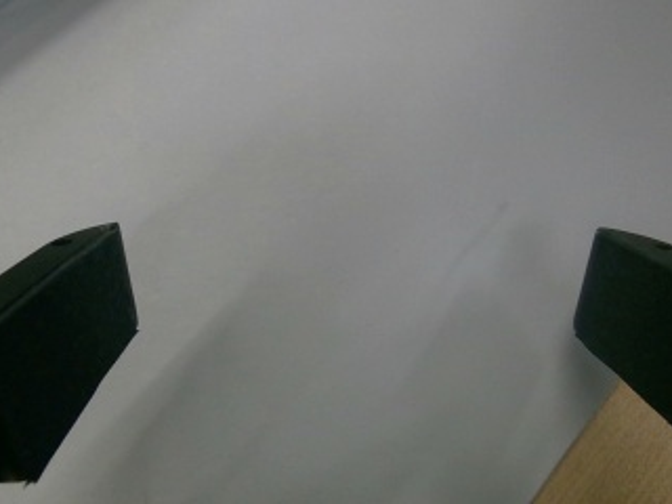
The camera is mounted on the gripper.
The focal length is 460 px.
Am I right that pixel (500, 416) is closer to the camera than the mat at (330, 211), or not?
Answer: Yes.
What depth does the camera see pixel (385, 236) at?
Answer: Roughly 12.6 cm.
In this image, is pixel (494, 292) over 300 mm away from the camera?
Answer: No.
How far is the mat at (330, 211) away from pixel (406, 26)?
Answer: Roughly 7.3 cm.
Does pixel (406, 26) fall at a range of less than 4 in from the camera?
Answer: No.
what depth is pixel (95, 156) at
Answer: Roughly 14.5 cm.
